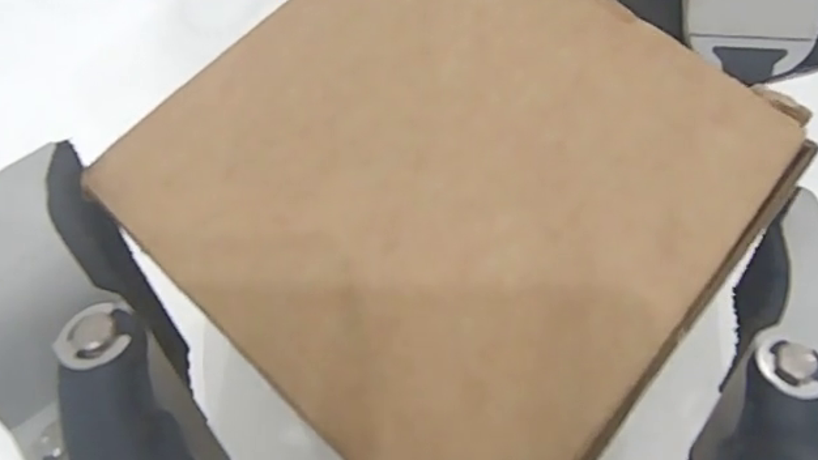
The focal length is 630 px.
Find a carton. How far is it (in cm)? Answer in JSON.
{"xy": [456, 242], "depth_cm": 8.9}
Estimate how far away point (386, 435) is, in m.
0.084
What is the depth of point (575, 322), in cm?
8.5
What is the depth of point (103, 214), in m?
0.095
